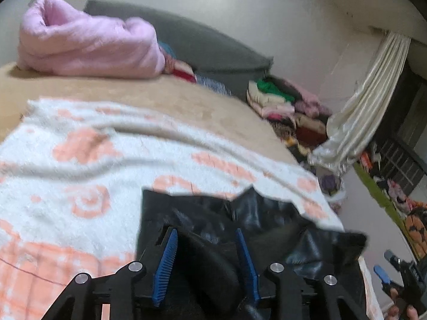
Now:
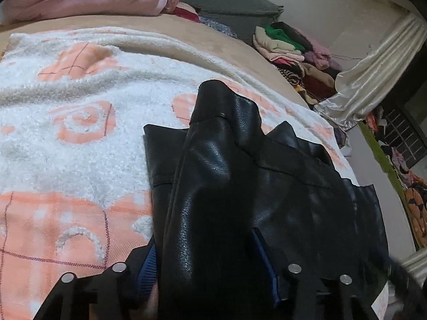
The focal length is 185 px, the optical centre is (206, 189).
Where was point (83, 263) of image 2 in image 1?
hidden
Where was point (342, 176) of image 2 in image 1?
[320, 228]
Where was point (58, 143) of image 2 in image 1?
[71, 215]
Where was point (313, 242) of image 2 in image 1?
hidden
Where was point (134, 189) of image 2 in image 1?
[119, 250]
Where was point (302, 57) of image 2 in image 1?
[293, 109]
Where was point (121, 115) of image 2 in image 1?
[113, 198]
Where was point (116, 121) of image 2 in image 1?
[110, 202]
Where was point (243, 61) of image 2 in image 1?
[230, 125]
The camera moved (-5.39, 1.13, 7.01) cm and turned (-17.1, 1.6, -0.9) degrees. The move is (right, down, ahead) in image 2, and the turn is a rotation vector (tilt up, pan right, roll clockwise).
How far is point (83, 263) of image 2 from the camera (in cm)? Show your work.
Match in image 1: hidden, so can't triangulate
Estimated depth: about 7.9 cm
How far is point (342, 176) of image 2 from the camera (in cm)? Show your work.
Match in image 1: (320, 228)
Lens distortion: too large to triangulate
Estimated depth: about 40.5 cm
